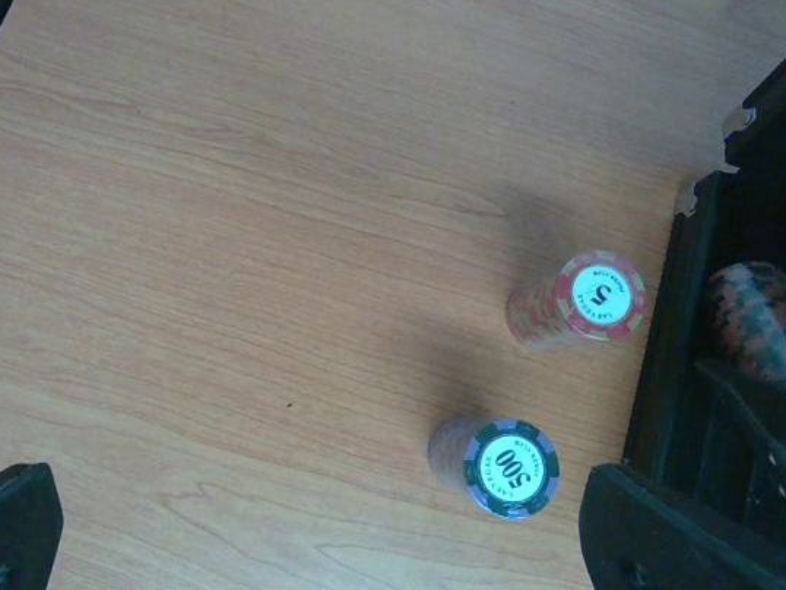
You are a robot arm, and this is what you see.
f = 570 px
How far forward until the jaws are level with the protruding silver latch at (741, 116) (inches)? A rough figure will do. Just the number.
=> 9
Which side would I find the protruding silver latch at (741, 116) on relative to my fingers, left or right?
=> right
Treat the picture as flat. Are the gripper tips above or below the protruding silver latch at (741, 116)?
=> below
